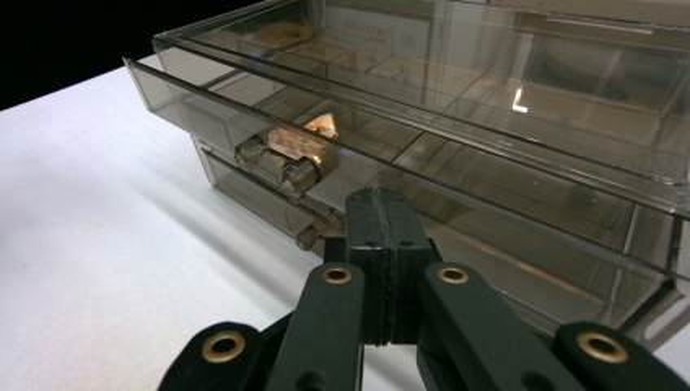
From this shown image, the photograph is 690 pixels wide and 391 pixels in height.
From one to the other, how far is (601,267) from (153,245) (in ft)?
0.742

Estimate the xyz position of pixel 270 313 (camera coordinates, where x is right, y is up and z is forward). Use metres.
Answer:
(-0.037, -0.060, 0.179)

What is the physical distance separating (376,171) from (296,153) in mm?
37

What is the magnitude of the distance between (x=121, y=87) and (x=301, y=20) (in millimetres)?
268

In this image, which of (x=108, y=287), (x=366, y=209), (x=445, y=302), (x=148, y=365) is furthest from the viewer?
(x=108, y=287)

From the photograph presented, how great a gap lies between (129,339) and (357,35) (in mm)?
236

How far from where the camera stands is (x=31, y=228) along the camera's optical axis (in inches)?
9.36

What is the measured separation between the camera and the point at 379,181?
0.327 feet

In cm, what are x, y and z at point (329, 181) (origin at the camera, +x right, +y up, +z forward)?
(-0.5, 0.5, 12.0)

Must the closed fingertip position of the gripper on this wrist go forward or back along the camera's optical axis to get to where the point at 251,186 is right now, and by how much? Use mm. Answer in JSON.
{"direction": "forward", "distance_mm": 100}

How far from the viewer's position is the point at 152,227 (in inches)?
9.05

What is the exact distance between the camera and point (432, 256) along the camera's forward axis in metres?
0.078

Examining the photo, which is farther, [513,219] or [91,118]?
[91,118]

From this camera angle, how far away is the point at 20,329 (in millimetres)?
182

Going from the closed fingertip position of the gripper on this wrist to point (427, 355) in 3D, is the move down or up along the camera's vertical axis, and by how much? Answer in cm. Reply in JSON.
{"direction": "down", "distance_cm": 2.6}

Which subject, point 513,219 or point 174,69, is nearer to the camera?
point 513,219

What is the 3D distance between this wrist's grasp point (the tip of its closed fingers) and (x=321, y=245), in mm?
86

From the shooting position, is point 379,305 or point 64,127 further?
point 64,127

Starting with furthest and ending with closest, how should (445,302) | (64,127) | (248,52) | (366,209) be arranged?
(64,127)
(248,52)
(366,209)
(445,302)

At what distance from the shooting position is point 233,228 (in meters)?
0.223

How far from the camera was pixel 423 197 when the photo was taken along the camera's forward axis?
9.1cm

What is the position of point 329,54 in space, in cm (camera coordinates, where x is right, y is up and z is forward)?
(-1.1, 10.4, 26.2)

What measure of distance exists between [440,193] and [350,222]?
23mm

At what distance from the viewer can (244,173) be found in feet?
0.685

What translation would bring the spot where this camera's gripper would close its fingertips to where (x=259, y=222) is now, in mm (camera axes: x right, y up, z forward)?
(-63, -11, 114)

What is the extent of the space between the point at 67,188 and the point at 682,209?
13.40 inches

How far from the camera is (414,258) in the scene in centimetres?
7.7
